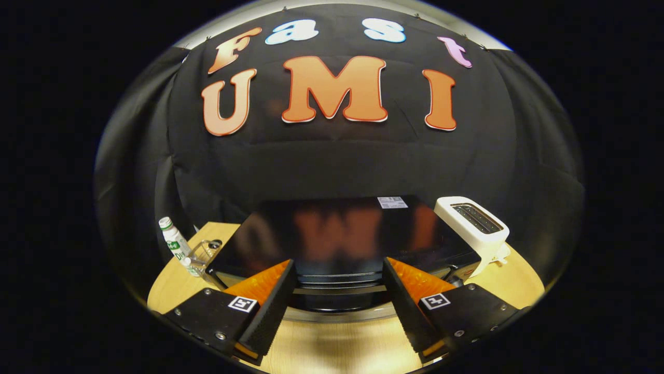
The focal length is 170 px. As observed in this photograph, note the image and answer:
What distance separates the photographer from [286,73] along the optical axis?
404 mm

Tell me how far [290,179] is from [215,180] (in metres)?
0.385

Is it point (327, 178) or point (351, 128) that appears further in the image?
point (327, 178)

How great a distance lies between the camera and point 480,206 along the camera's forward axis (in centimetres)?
30.9

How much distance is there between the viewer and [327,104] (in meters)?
0.456

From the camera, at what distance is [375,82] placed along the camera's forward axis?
0.418 meters

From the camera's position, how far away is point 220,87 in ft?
1.355

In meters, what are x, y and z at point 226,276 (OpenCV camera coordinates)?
(-0.114, 0.097, 0.128)

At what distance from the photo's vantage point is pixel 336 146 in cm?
52.2

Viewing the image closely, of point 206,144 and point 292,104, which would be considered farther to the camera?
point 206,144

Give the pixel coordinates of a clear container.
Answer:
[203,253]

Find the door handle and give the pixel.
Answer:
(342, 303)

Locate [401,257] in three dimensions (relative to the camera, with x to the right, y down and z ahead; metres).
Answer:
(0.068, 0.077, 0.159)

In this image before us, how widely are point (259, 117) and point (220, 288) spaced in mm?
560

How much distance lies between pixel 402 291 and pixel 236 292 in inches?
4.29

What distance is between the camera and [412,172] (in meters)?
0.562

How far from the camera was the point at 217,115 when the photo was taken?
472 millimetres

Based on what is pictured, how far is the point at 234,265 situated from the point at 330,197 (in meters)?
0.469
